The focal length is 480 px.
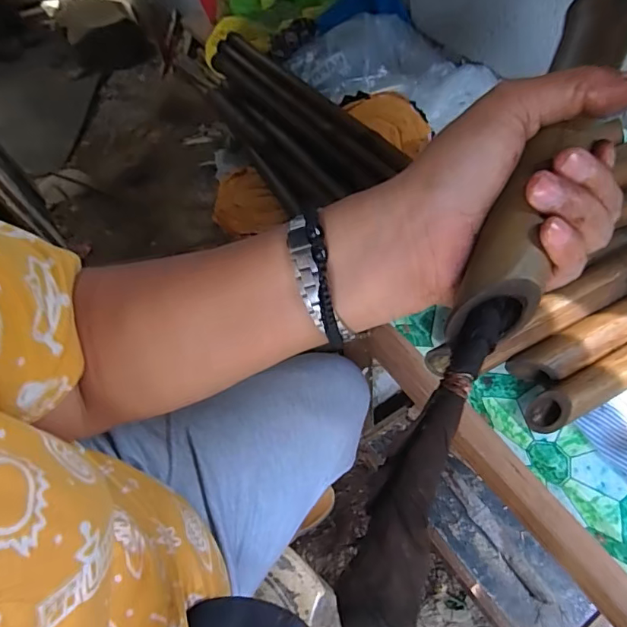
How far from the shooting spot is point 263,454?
1.610 ft

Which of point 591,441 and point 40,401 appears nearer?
point 40,401

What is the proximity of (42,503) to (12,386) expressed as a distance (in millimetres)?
63

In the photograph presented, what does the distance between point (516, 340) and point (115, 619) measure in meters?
0.318

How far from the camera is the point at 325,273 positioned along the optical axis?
0.226 meters

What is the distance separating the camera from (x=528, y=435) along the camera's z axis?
0.364 meters

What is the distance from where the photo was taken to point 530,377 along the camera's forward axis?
1.216 feet

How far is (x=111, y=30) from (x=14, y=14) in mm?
450

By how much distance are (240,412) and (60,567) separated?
30.8cm

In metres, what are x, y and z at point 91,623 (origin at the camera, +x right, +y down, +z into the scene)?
(-0.099, 0.141, 0.221)

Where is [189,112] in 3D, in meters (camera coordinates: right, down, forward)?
(-0.362, -0.605, 1.641)

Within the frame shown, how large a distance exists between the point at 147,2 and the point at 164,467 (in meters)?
2.115

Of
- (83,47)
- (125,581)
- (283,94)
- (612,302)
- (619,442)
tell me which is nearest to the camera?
(125,581)

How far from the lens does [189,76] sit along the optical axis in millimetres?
1696

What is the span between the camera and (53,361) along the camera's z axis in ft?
0.846

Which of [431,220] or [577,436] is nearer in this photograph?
[431,220]

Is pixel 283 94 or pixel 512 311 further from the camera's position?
pixel 283 94

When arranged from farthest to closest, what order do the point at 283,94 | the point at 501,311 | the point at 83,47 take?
the point at 83,47 → the point at 283,94 → the point at 501,311

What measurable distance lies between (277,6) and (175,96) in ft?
2.716

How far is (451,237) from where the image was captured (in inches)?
8.10

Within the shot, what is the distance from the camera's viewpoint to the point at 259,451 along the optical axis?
49.1 cm

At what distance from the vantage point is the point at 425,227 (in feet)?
0.686

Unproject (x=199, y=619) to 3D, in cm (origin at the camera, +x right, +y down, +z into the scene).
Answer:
(-7.6, 20.9, 32.2)
